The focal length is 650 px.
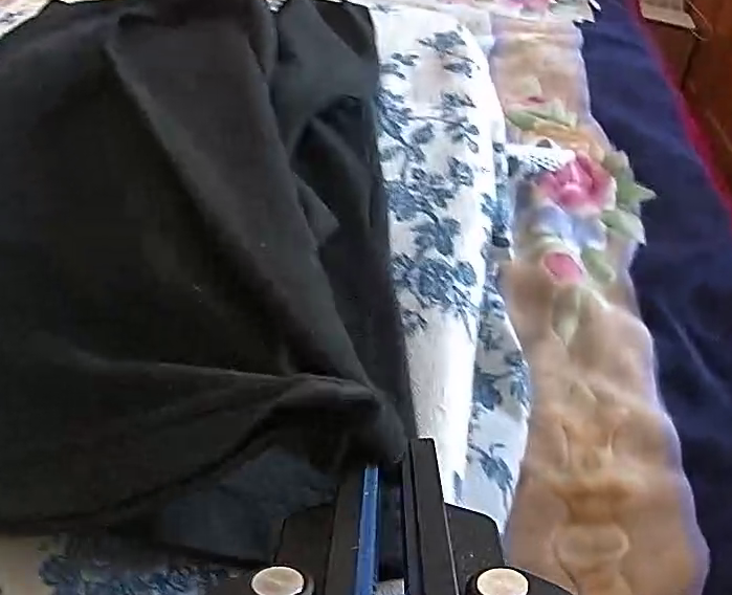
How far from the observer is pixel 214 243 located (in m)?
0.190

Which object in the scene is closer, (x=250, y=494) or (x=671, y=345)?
(x=250, y=494)

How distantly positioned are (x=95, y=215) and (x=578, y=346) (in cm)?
43.2

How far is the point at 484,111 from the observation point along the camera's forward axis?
1.051 feet

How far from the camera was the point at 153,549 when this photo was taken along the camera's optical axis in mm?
158

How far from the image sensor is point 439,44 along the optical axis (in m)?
0.371

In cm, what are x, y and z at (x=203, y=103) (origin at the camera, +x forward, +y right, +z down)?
(23.8, -6.2, -7.4)

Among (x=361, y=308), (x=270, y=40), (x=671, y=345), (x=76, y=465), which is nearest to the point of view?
(x=76, y=465)

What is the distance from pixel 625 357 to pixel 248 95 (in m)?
0.416

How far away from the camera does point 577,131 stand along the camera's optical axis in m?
0.809

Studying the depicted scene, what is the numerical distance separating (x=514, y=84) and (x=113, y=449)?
2.808 ft

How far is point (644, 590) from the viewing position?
1.265ft

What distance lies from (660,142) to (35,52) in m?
0.782

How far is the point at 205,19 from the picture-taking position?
0.932ft

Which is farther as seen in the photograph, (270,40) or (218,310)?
(270,40)

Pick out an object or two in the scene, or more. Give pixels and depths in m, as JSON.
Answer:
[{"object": "navy blanket", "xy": [719, 314], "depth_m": 0.577}, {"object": "floral blanket", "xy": [583, 293], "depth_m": 0.580}]

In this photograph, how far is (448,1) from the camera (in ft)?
3.642

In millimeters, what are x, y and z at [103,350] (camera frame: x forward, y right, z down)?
(178, -75, 15)
